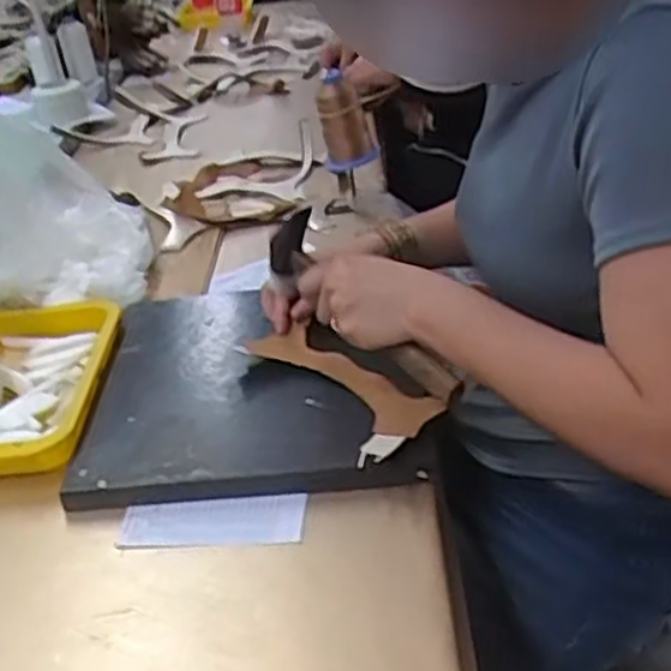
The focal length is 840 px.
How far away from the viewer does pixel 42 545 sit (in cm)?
64.5

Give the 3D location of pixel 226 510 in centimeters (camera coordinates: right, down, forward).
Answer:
(-8.5, 13.7, 65.1)

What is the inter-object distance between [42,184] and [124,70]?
2.904ft

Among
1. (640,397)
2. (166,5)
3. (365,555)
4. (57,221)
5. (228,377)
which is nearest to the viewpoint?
(640,397)

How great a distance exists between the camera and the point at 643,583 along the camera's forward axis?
0.713m

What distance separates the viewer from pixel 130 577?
1.989 ft

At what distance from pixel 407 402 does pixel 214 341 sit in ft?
0.717

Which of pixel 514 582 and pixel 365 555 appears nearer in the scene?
pixel 365 555

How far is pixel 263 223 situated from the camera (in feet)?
3.573

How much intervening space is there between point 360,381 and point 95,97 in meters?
1.000

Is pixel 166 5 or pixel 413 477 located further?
pixel 166 5

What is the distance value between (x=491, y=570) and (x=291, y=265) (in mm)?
303

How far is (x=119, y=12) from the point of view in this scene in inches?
66.24

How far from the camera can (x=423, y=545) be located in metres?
0.606

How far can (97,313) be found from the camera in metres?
0.870

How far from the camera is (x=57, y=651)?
556mm

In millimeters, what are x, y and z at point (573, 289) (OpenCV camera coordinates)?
(169, -32, 613)

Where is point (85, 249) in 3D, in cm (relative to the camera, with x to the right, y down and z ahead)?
(-28.5, -9.9, 95.5)

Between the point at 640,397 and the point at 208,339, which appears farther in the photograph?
the point at 208,339

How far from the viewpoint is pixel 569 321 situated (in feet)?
2.097

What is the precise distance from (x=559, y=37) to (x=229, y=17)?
61.23 inches

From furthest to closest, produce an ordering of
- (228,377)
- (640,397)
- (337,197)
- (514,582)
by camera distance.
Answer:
(337,197)
(228,377)
(514,582)
(640,397)

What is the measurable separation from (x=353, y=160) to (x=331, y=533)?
0.567 meters
